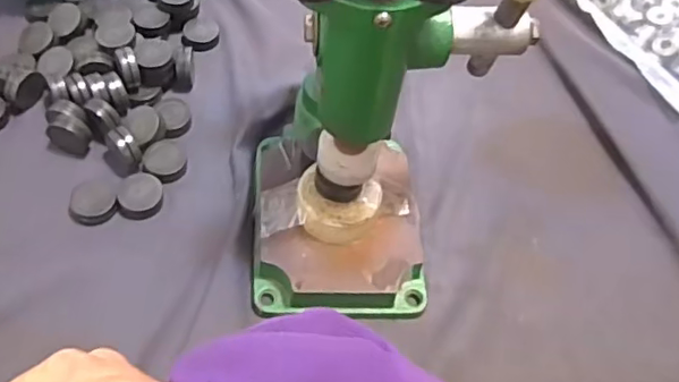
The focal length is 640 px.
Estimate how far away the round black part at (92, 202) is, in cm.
46.8
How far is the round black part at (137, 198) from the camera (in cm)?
47.6
